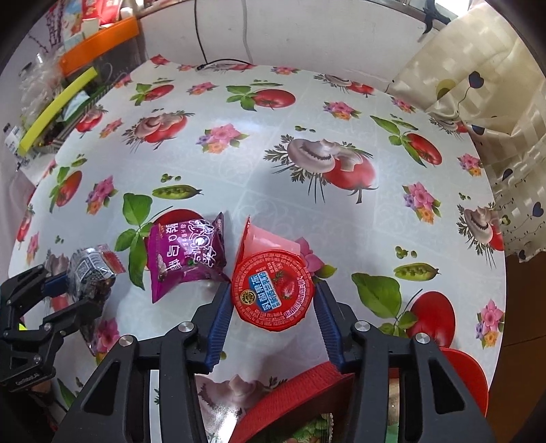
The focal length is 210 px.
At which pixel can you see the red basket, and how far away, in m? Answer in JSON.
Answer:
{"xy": [300, 388], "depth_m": 0.080}

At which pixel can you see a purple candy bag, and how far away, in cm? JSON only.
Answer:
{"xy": [186, 256], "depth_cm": 11.8}

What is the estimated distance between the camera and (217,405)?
0.102 meters

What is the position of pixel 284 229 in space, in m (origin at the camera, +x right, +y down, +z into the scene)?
(0.009, -0.001, 0.159)

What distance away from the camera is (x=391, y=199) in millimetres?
174

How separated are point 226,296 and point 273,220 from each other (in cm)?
7.8

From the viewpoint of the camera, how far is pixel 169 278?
0.117 meters

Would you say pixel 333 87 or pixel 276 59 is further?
pixel 276 59

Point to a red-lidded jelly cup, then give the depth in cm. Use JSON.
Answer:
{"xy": [272, 290], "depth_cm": 10.5}

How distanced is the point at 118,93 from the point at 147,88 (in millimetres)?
65

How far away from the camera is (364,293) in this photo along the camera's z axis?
0.451 ft

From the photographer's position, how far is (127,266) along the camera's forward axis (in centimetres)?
14.4

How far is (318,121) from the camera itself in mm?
224

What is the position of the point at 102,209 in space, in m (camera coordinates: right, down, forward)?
(-0.180, -0.023, 0.168)

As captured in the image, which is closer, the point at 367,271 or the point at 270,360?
the point at 270,360

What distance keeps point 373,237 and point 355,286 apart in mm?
45

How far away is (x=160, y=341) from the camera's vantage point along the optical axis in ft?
0.227

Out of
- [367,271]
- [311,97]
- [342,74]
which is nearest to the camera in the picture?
[367,271]

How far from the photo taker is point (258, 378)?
11.2 centimetres

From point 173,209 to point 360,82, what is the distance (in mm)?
412
